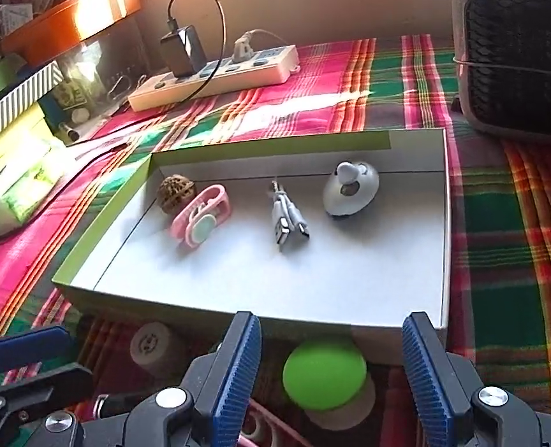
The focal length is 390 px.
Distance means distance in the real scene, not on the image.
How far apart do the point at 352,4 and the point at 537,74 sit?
417 millimetres

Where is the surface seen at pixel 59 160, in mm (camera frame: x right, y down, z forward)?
(-284, -80, 453)

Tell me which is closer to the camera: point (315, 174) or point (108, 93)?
point (315, 174)

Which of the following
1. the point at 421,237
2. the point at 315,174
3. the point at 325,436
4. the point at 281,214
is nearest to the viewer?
the point at 325,436

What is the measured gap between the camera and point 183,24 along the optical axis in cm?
65.0

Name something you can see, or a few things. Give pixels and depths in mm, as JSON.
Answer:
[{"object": "green ball", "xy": [324, 373], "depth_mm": 143}]

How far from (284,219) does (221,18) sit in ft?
1.751

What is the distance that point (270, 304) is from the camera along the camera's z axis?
0.214 m

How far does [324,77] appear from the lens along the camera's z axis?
1.443 feet

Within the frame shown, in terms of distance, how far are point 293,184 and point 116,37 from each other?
0.550 metres

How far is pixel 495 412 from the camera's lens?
0.217 ft

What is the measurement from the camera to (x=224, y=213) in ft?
0.926

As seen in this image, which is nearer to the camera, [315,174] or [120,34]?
[315,174]

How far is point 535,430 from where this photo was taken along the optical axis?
58 mm

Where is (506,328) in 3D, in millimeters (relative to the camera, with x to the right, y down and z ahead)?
(108, 50, 158)

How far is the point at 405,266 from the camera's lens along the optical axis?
204 millimetres

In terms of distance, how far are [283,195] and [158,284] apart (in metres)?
0.103

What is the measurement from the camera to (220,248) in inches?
10.27
